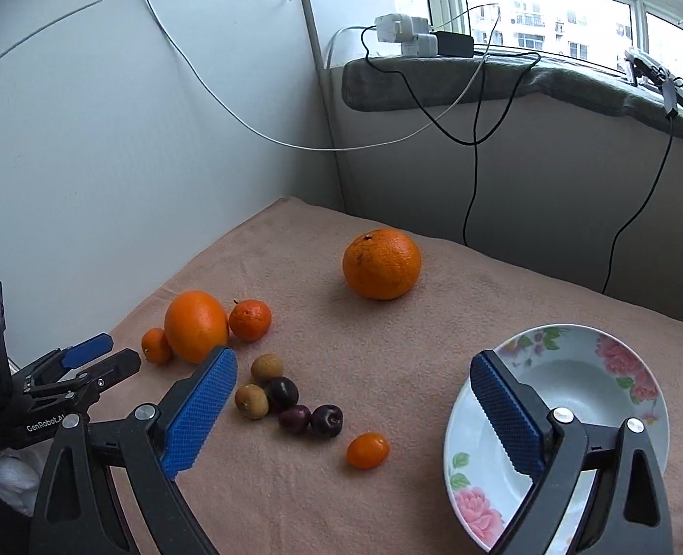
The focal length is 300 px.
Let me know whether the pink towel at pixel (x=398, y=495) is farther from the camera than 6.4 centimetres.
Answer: yes
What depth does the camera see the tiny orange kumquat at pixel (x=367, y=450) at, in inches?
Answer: About 6.5 inches.
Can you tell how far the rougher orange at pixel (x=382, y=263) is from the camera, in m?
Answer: I'd say 0.250 metres.
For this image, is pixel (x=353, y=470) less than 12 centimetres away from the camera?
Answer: no
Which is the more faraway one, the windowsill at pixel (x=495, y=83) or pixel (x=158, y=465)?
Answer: the windowsill at pixel (x=495, y=83)
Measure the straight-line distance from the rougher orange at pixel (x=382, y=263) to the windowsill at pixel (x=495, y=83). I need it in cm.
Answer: Close to 27.8 centimetres.
